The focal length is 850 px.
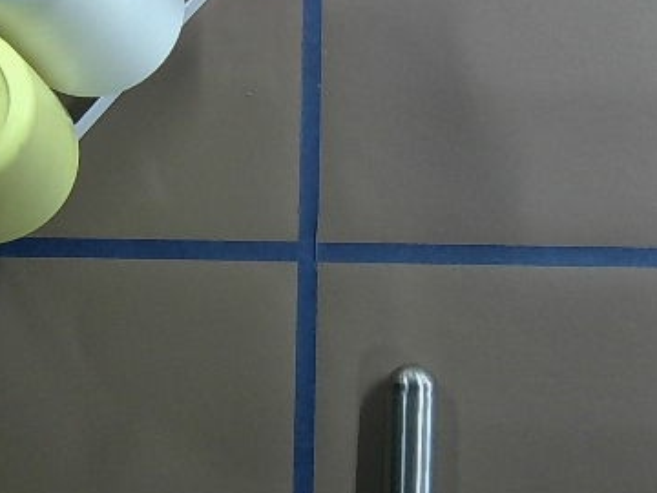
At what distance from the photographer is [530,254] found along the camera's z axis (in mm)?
417

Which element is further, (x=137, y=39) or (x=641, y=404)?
(x=641, y=404)

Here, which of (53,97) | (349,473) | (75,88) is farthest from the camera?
(349,473)

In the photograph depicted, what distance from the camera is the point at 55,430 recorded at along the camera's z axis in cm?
41.2

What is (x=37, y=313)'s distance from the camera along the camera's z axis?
16.35 inches

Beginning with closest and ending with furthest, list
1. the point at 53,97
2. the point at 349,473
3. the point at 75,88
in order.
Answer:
the point at 53,97 → the point at 75,88 → the point at 349,473

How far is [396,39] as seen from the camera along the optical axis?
1.385 ft

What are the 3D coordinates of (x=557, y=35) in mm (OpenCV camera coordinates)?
(114, -105, 422)

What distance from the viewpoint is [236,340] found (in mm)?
414

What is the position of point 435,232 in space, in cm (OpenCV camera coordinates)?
(5.2, -0.7, 41.6)

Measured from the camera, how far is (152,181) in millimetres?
419

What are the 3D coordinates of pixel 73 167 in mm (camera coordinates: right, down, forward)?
(-103, -32, 342)

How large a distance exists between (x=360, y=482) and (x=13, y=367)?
0.18 m

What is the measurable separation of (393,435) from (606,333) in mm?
114

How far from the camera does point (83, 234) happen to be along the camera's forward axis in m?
0.42

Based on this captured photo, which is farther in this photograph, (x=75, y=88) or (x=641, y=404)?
(x=641, y=404)

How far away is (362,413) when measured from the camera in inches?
16.19

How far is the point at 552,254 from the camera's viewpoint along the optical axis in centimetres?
41.7

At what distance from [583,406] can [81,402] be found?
0.24 meters

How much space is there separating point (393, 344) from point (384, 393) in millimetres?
24

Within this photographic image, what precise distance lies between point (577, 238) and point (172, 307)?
0.658 ft

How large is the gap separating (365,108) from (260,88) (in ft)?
0.18

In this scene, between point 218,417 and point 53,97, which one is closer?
point 53,97
